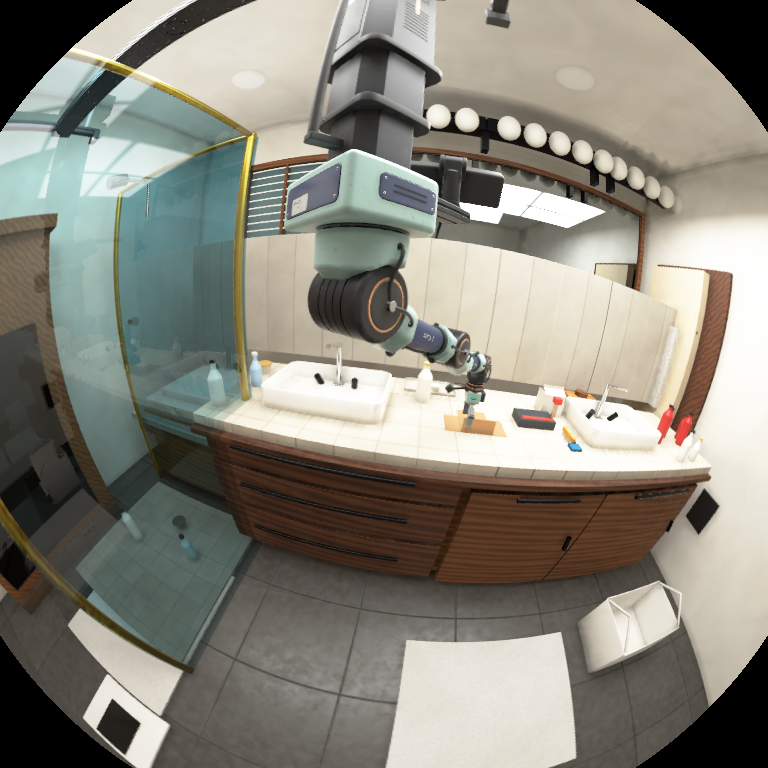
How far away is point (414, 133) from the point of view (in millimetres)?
297

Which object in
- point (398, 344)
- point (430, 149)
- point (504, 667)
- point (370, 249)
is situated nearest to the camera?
point (370, 249)

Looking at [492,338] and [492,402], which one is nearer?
[492,402]

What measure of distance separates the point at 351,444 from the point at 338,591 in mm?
915

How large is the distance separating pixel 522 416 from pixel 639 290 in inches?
77.63

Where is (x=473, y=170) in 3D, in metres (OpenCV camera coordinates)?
(0.178, -0.424, 0.415)

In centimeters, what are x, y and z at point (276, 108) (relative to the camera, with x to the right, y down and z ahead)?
(-89.3, -228.9, 134.9)

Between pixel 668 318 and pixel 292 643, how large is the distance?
3.057 meters

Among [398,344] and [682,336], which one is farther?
[682,336]

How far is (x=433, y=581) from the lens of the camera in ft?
4.143

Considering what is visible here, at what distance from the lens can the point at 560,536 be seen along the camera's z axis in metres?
0.986

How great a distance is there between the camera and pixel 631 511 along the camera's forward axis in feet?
2.921

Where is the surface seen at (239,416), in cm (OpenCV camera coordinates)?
(-61.3, 13.8, 105.9)

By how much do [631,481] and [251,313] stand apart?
2.353 meters

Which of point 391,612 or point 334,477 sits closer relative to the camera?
point 334,477

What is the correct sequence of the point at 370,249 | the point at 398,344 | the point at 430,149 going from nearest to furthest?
the point at 370,249 → the point at 398,344 → the point at 430,149

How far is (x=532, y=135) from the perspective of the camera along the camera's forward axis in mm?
1092

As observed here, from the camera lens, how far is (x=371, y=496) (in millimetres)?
1024

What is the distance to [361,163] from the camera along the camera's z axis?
22.6 cm

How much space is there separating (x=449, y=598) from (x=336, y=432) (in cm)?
111.9

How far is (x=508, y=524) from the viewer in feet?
3.221

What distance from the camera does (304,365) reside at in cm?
145.9

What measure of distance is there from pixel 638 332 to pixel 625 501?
1.182 meters
